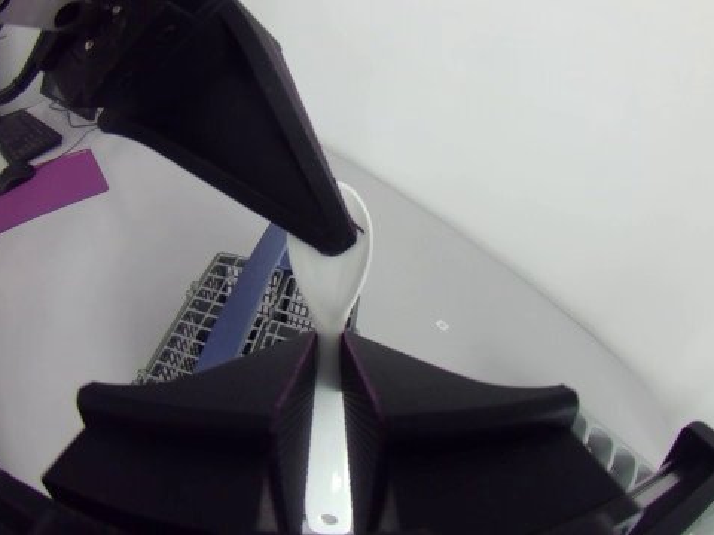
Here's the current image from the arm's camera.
the white utensil at x=342, y=290 depth from viewpoint = 0.107 m
point x=429, y=293 vs point x=417, y=376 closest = point x=417, y=376
range point x=377, y=211 to the white utensil at x=342, y=290 = 0.600 m
viewer distance to point x=73, y=179 = 0.504 m
point x=580, y=55 camera distance = 0.410 m
point x=377, y=211 camera range = 0.693 m
lens-to-point x=319, y=118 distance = 0.862 m
